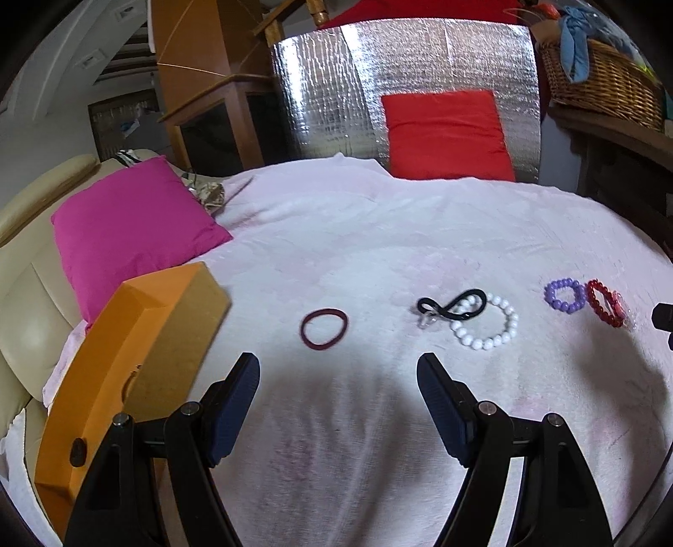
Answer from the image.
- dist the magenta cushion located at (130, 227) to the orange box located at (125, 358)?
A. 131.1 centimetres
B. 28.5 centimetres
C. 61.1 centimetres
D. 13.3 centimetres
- B
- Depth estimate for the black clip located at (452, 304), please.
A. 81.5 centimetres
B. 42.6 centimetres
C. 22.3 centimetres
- C
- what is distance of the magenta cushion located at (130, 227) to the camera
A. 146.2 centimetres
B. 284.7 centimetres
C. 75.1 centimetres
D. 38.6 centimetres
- D
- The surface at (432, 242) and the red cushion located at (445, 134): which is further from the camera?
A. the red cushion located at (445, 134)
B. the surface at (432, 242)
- A
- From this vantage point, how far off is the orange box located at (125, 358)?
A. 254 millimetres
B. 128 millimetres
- A
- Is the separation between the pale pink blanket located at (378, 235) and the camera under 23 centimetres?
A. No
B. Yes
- A
